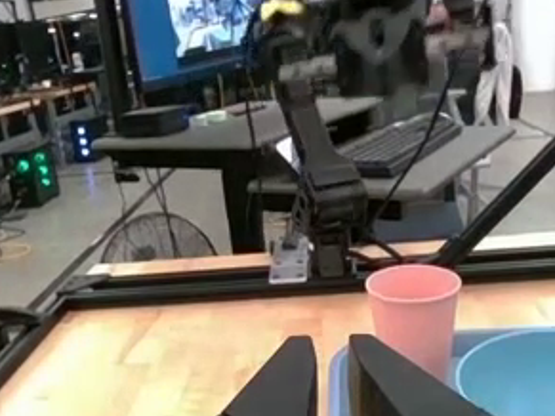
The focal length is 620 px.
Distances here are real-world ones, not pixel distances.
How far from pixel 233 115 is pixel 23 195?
13.021 ft

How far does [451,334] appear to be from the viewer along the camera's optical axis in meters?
0.549

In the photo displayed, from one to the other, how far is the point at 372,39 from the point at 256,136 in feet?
2.573

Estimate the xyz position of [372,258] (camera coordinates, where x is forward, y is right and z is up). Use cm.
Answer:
(86.2, 13.3, -7.2)

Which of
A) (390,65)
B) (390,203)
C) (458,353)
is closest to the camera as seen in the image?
(390,65)

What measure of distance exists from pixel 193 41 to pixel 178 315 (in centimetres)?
75.9

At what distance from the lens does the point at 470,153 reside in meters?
1.277

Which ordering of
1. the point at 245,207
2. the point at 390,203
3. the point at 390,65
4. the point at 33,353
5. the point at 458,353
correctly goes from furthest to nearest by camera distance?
the point at 245,207, the point at 390,203, the point at 33,353, the point at 458,353, the point at 390,65

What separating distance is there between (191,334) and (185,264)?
0.225m

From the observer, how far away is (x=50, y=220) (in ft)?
15.360

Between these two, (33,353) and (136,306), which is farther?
(136,306)

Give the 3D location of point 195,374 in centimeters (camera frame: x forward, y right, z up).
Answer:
(65.8, -8.9, -18.1)

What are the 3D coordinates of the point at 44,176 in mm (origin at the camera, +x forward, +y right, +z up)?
(5109, -1933, 256)

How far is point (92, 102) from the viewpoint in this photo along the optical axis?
5.879 metres

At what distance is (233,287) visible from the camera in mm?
839

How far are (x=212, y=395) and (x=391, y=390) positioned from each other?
1.844 feet

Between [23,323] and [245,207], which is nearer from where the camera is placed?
[23,323]

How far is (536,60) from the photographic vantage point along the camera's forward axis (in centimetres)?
528.6

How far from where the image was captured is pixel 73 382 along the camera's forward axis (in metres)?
0.666

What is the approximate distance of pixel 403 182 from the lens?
1100 millimetres

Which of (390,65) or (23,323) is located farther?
(23,323)

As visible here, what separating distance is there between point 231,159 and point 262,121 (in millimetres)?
213

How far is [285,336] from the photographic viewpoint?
720mm
